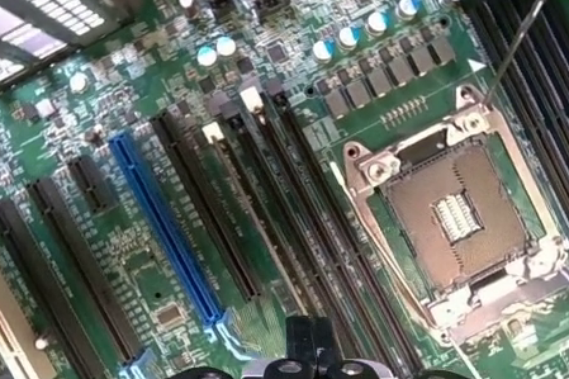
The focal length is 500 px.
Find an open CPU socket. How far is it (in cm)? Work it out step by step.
Pixel: (456, 217)
Edges: (416, 135), (506, 316)
Size in pixels = √((506 - 416)² + (316 - 135)²) = 202 px
True size ≈ 9.0 cm
Distance from the camera = focal length · true size / size in pixels = 500 · 9.0 / 202 = 22.3 cm
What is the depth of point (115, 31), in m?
0.220
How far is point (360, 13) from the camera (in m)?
0.219
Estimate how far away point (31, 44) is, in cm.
19.6
